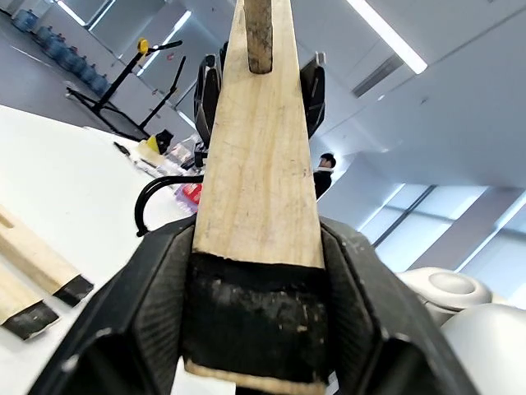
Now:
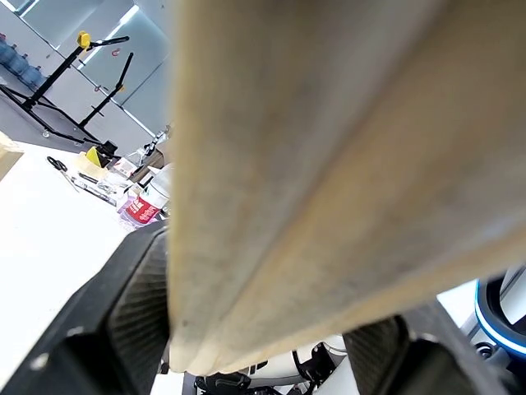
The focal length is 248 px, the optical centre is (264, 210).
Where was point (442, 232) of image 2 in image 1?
out of view
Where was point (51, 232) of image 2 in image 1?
[117, 202]
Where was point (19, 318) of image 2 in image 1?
[88, 268]
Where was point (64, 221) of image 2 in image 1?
[128, 195]
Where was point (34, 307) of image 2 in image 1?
[102, 261]
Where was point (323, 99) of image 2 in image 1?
out of view
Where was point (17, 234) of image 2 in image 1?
[88, 199]
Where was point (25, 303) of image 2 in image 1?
[93, 256]
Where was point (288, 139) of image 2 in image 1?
out of view
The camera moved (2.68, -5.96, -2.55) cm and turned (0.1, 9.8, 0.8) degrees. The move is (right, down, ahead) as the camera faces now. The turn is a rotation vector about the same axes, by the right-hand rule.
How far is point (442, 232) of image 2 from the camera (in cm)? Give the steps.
Same point in image 1: out of view, so can't triangulate
Depth ≈ 3.8 cm
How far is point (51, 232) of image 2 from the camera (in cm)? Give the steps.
Same point in image 1: (117, 202)
Lens distortion: small
Without the rotation = (117, 202) rotated by (-0.1, -9.8, -0.8) degrees = (52, 204)
Shift in y = 204 - 232 = -28 px
Pixels from centre = 204 - 210 = -6 px
Depth = (focal length × move down - pixels from centre × move ahead) / shift = (248 × (-5.96) - (-6) × (-2.55)) / (-28) = (-1478.08 - 15.3) / (-28) = -1493.38 / (-28) = 53.3 cm
